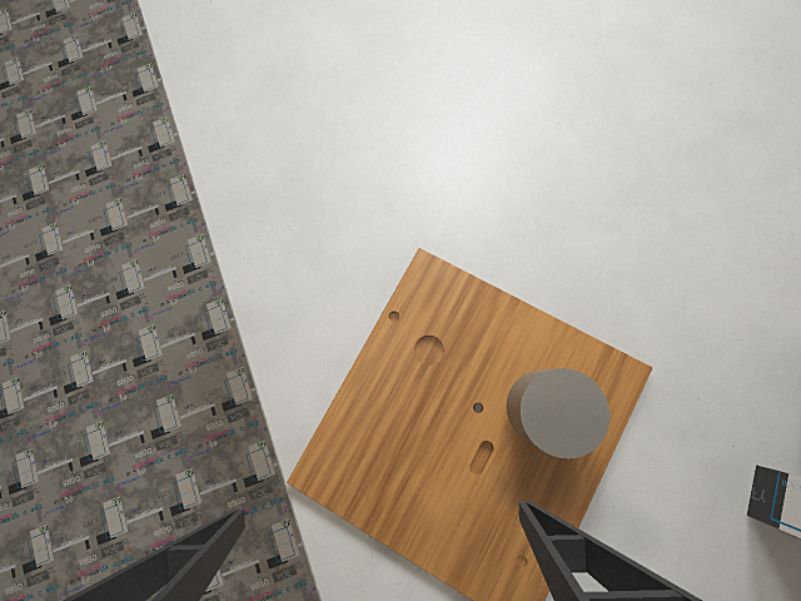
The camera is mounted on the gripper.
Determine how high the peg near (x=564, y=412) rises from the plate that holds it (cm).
5 centimetres

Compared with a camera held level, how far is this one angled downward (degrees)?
79 deg

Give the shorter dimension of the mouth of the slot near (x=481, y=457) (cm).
1 centimetre

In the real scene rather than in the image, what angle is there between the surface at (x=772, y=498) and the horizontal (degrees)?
90 deg

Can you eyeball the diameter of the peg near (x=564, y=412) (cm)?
5 centimetres

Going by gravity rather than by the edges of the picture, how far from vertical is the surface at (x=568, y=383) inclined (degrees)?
90 deg

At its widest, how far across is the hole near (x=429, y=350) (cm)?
2 centimetres

